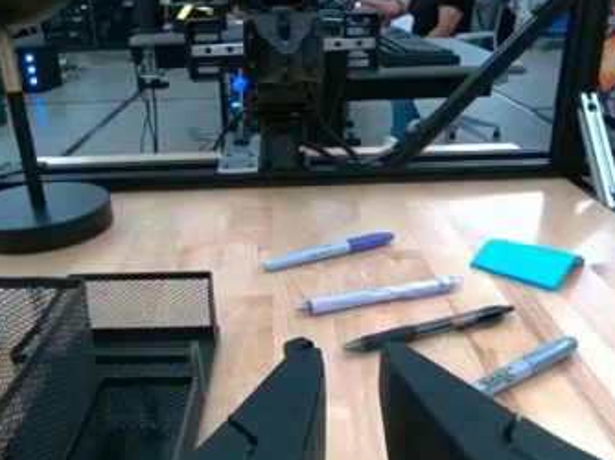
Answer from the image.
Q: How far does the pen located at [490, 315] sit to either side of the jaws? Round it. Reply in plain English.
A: In the left-right direction, the pen located at [490, 315] is displaced from the claw by 14 centimetres to the right.
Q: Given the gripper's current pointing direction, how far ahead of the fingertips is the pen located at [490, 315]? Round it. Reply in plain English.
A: The forward offset of the pen located at [490, 315] from the gripper's fingertips along the gripper's axis is 31 centimetres.
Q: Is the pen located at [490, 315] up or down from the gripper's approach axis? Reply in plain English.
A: To aim directly at the pen located at [490, 315], the end effector must shift, in its own frame, down.
